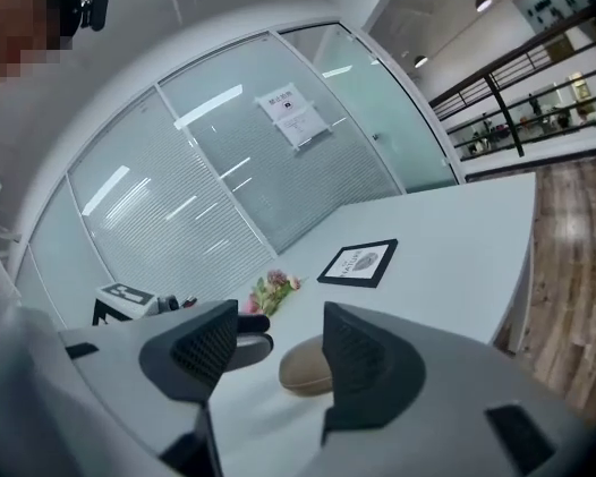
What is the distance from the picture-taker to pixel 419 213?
1.486ft

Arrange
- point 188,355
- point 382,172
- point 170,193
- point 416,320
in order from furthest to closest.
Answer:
1. point 382,172
2. point 170,193
3. point 416,320
4. point 188,355

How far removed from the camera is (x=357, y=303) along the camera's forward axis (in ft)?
1.147

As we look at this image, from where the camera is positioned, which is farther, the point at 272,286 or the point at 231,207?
the point at 231,207

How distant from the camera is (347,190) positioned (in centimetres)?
117.2

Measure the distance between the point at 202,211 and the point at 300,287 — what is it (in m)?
0.785

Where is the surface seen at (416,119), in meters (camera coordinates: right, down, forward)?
(1.234, -1.147, 1.322)

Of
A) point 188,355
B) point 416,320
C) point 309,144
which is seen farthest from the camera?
point 309,144

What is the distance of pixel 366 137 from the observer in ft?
3.816

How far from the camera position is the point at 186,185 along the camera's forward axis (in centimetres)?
90.8

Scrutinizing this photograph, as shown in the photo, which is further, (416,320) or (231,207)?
(231,207)

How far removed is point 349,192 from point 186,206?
110.7 centimetres

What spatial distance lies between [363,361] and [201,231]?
1.094m

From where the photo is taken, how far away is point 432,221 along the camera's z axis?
0.385 meters

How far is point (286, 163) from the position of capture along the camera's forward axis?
1.051 m

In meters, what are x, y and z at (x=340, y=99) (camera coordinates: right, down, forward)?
(0.363, -1.074, 1.079)

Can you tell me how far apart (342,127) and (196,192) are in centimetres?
114.1

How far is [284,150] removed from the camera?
3.408 ft

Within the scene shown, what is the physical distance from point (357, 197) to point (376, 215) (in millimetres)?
597

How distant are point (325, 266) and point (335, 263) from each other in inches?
2.03

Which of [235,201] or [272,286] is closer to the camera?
[272,286]

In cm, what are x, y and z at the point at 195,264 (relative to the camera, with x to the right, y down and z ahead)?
(-64.2, 17.8, 97.0)

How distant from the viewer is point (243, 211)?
1.008m
